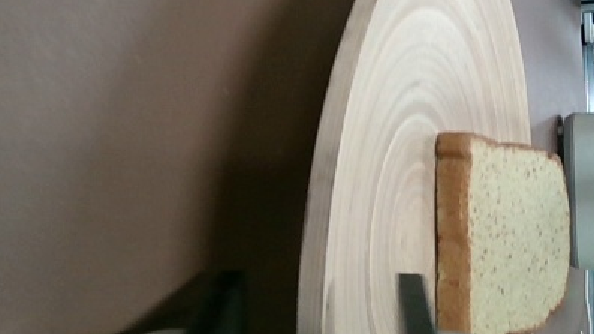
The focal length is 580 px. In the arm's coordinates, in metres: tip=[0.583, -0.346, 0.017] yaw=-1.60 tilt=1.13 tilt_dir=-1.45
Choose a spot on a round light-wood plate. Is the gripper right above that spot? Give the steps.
Round light-wood plate: at (428, 63)
Going straight down, the gripper lands at: (252, 293)
Offset right in the image ≈ 0.117 m
Offset up in the image ≈ 0.076 m
Image right, in the arm's axes = (cos(yaw), sin(yaw)) = (cos(-1.60), sin(-1.60)) = (-0.029, -1.000)
Image up, in the arm's axes = (-sin(yaw), cos(yaw)) = (1.000, -0.029)
Move = offset right × image right + offset up × image up = 0.117 × (-0.029, -1.000) + 0.076 × (1.000, -0.029) = (0.073, -0.119) m
New position = tip + move = (0.583, -0.346) + (0.073, -0.119) = (0.656, -0.465) m
Length of the move = √(0.073² + (-0.119)²) = 0.140 m
Lined up (within 0.02 m)? 0.140 ≥ 0.02, so no
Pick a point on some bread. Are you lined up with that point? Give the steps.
Bread: at (500, 190)
Going straight down, the gripper lands at: (252, 293)
Offset right in the image ≈ 0.179 m
Offset up in the image ≈ 0.008 m
Image right, in the arm's axes = (cos(yaw), sin(yaw)) = (cos(-1.60), sin(-1.60)) = (-0.029, -1.000)
Image up, in the arm's axes = (-sin(yaw), cos(yaw)) = (1.000, -0.029)
Move = offset right × image right + offset up × image up = 0.179 × (-0.029, -1.000) + 0.008 × (1.000, -0.029) = (0.003, -0.179) m
New position = tip + move = (0.583, -0.346) + (0.003, -0.179) = (0.586, -0.525) m
Length of the move = √(0.003² + (-0.179)²) = 0.179 m
Lined up (within 0.02 m)? 0.179 ≥ 0.02, so no
